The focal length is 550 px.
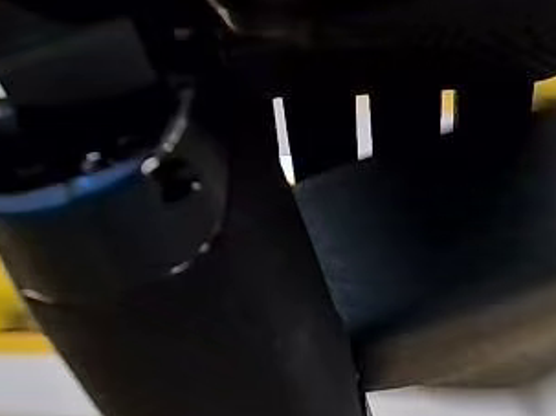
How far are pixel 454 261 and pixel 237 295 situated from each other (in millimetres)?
39

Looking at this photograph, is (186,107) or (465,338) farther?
(465,338)

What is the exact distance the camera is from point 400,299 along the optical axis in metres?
0.09

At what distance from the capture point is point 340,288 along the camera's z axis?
88 mm

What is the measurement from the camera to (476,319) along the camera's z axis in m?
0.08

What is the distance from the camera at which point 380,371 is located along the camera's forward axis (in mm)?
87

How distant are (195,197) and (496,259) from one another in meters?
0.05

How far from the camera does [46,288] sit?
6.5cm

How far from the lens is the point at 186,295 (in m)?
0.06

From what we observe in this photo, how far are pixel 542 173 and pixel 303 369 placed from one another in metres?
0.05

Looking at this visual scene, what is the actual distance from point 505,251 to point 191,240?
2.05 inches

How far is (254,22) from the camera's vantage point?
0.205ft

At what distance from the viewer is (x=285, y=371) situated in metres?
0.07

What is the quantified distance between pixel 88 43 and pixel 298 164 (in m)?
0.06

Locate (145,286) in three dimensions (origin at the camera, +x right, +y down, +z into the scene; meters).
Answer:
(-0.014, 0.009, 0.063)

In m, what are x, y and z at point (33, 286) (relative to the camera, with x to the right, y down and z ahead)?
(-0.027, 0.009, 0.065)

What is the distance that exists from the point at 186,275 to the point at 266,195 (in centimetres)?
1.4

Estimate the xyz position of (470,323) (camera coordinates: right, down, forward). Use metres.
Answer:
(0.031, 0.018, 0.084)

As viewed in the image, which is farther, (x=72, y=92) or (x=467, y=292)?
(x=467, y=292)

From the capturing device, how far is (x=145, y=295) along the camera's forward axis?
64mm

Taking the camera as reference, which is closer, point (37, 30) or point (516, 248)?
point (37, 30)
